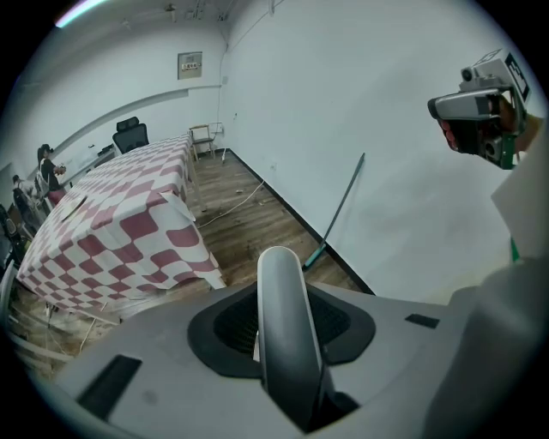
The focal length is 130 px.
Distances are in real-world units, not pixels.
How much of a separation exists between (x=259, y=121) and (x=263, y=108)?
171 mm

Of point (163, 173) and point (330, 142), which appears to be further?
point (330, 142)

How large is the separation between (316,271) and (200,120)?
3216 millimetres

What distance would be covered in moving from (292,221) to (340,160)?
2.329 feet

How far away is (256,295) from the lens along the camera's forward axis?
8.5 centimetres

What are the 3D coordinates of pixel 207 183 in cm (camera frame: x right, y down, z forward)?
(-97.9, -50.9, 164.9)

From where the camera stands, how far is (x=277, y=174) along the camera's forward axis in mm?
1316

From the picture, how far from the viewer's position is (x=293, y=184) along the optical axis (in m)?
1.145

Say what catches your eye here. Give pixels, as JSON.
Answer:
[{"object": "handle", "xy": [287, 335]}]

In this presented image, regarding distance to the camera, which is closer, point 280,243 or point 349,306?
point 349,306

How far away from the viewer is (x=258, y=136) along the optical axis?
139.7cm

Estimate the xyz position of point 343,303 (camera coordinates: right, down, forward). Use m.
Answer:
(0.040, 0.052, 0.066)

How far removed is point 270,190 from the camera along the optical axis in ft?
5.099

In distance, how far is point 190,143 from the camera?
775mm

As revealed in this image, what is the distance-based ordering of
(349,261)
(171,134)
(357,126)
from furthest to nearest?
(171,134)
(349,261)
(357,126)

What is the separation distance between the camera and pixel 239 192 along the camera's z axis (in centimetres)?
153.1

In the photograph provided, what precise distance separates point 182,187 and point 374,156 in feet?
2.627

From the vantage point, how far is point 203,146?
7.720ft
